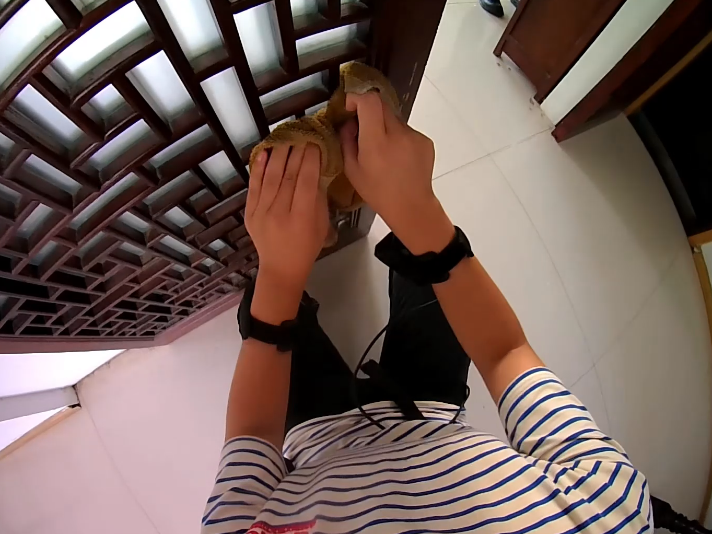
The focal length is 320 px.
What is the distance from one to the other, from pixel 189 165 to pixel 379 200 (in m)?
0.176

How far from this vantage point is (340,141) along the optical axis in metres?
0.287

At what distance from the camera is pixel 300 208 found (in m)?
0.285

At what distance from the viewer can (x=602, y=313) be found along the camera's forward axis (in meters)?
0.883

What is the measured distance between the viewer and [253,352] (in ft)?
1.091

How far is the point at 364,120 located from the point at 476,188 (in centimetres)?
80.4

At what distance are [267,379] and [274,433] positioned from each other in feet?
0.233

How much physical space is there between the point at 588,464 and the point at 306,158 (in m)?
0.359

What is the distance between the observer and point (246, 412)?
326mm

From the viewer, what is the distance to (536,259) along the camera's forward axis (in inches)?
35.40

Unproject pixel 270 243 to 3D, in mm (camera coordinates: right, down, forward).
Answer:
(-83, -23, 306)

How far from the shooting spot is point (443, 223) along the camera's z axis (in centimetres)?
30.3

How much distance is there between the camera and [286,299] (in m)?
0.331

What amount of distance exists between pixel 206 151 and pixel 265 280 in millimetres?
146

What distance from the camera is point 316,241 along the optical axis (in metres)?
0.315

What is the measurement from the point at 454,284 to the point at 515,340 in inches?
4.29

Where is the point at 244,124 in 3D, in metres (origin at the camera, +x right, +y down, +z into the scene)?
(-0.104, -0.139, 0.275)

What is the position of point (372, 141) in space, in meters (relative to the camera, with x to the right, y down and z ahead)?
(0.015, -0.104, 0.253)
